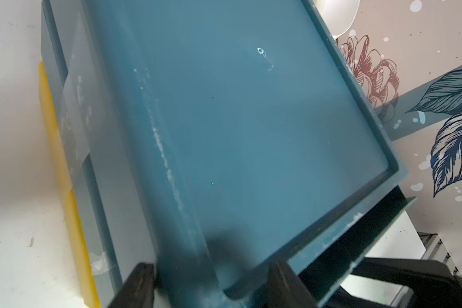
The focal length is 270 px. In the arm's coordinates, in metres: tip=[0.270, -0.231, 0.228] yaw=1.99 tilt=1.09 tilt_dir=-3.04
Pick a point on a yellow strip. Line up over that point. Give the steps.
Yellow strip: pixel (83, 287)
Spot straight below the gripper: (212, 271)
Gap right in the picture ≈ -0.014 m
Gap up in the picture ≈ -0.004 m
Picture right, in the arm's axes = (cos(yaw), sin(yaw)) = (cos(1.99), sin(1.99)) = (-0.407, 0.913)
Picture up, in the arm's axes = (-sin(yaw), cos(yaw)) = (-0.913, -0.407)
Move = gap right × picture right + gap up × picture up = -0.014 × (-0.407, 0.913) + (-0.004) × (-0.913, -0.407) = (0.009, -0.011) m
Goal = tip + move = (0.270, -0.231) + (0.009, -0.011) = (0.279, -0.242) m
Distance to move = √(0.009² + (-0.011)²) = 0.014 m
Lined up before moving (within 0.02 m)? 0.014 < 0.02, so yes
